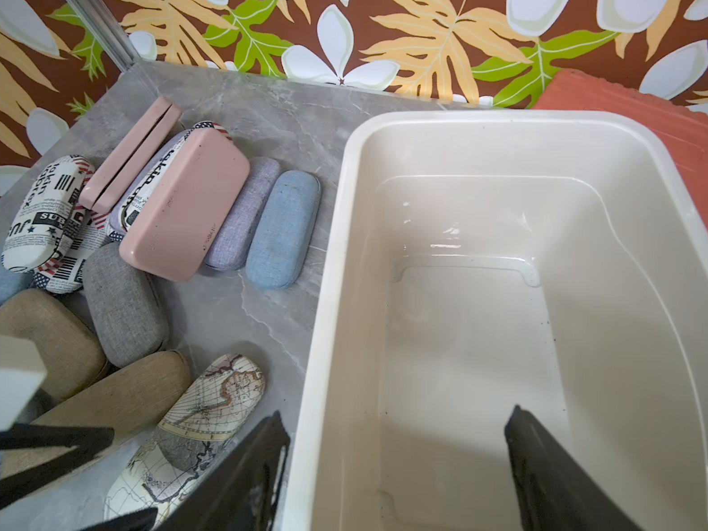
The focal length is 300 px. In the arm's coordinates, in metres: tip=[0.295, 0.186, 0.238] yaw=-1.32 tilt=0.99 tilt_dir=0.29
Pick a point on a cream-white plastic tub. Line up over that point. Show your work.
Cream-white plastic tub: at (524, 276)
Going straight down, the gripper lands at: (401, 443)
Error right in the image ≈ 0.148 m
Error up in the image ≈ 0.161 m
Image right, in the arm's axes = (cos(yaw), sin(yaw)) = (cos(-1.32), sin(-1.32)) = (0.248, -0.969)
Image up, in the arm's axes = (-sin(yaw), cos(yaw)) = (0.969, 0.248)
Move = error right * image right + error up * image up = 0.148 * (0.248, -0.969) + 0.161 * (0.969, 0.248) = (0.193, -0.103) m
Goal = tip + move = (0.295, 0.186) + (0.193, -0.103) = (0.488, 0.083) m
Length of the move = sqrt(0.193^2 + (-0.103)^2) = 0.219 m
Already lined up (within 0.02 m)? 0.219 >= 0.02, so no
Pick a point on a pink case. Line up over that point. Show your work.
Pink case: at (166, 244)
Going straight down, the gripper lands at: (401, 443)
Error right in the image ≈ -0.245 m
Error up in the image ≈ 0.167 m
Image right, in the arm's axes = (cos(yaw), sin(yaw)) = (cos(-1.32), sin(-1.32)) = (0.248, -0.969)
Image up, in the arm's axes = (-sin(yaw), cos(yaw)) = (0.969, 0.248)
Move = error right * image right + error up * image up = -0.245 * (0.248, -0.969) + 0.167 * (0.969, 0.248) = (0.101, 0.279) m
Goal = tip + move = (0.295, 0.186) + (0.101, 0.279) = (0.396, 0.465) m
Length of the move = sqrt(0.101^2 + 0.279^2) = 0.297 m
Already lined up (within 0.02 m)? 0.297 >= 0.02, so no
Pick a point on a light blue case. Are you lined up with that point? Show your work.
Light blue case: at (282, 234)
Going straight down, the gripper lands at: (401, 443)
Error right in the image ≈ -0.141 m
Error up in the image ≈ 0.206 m
Image right, in the arm's axes = (cos(yaw), sin(yaw)) = (cos(-1.32), sin(-1.32)) = (0.248, -0.969)
Image up, in the arm's axes = (-sin(yaw), cos(yaw)) = (0.969, 0.248)
Move = error right * image right + error up * image up = -0.141 * (0.248, -0.969) + 0.206 * (0.969, 0.248) = (0.165, 0.188) m
Goal = tip + move = (0.295, 0.186) + (0.165, 0.188) = (0.460, 0.374) m
Length of the move = sqrt(0.165^2 + 0.188^2) = 0.250 m
Lined up (within 0.02 m)? 0.250 >= 0.02, so no
